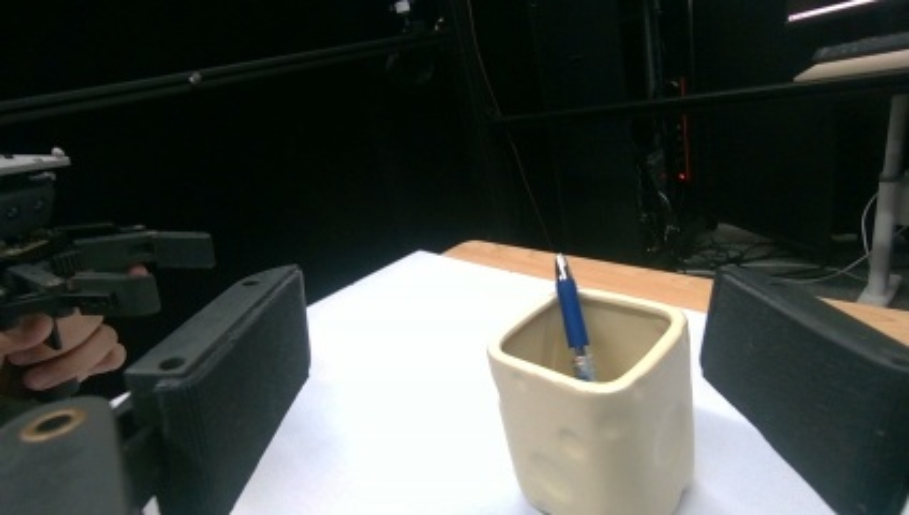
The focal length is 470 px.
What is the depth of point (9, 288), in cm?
25.1
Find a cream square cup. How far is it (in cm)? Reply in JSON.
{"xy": [601, 434], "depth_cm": 19.8}
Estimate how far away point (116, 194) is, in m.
1.02
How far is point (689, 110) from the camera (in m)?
1.05
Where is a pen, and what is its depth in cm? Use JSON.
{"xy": [567, 288], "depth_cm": 25.3}
